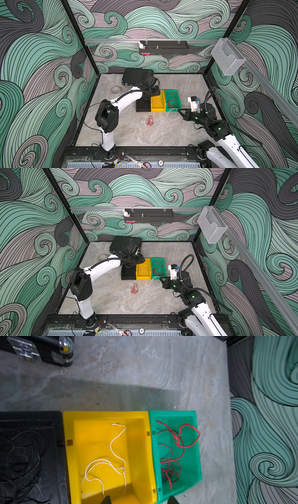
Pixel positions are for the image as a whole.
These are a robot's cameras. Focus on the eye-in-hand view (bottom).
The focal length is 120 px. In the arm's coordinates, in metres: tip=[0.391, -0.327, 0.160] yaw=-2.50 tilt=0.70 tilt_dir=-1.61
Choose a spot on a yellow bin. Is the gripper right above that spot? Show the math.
Yellow bin: pixel (100, 416)
Going straight down, the gripper lands at: (101, 466)
Error right in the image ≈ -0.016 m
Error up in the image ≈ 0.076 m
Image right, in the arm's axes = (cos(yaw), sin(yaw)) = (cos(-2.50), sin(-2.50)) = (-0.801, -0.598)
Image up, in the arm's axes = (-sin(yaw), cos(yaw)) = (0.598, -0.801)
Move = error right · image right + error up · image up = -0.016 · (-0.801, -0.598) + 0.076 · (0.598, -0.801) = (0.058, -0.051) m
Target = tip + move = (0.391, -0.327) + (0.058, -0.051) = (0.449, -0.378) m
Distance to move = √(0.058² + (-0.051)²) = 0.077 m
Lined up (within 0.02 m)? 0.077 ≥ 0.02, so no
